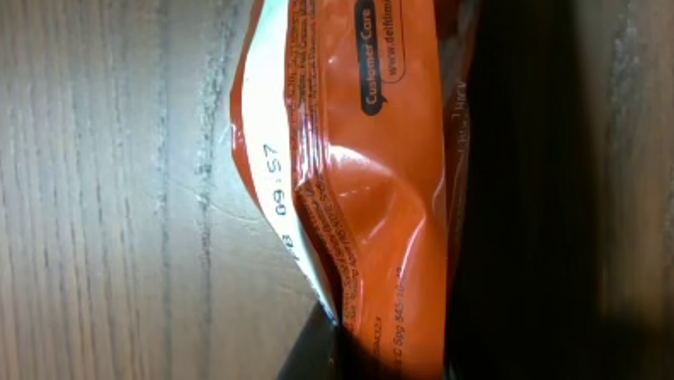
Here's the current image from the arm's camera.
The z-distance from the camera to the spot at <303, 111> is 3 in.
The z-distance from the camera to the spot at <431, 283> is 3 in.
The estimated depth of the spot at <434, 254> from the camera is 3 in.
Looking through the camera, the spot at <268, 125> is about 3 in away.
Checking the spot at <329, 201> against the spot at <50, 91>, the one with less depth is the spot at <329, 201>.
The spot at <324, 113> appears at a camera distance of 3 in.
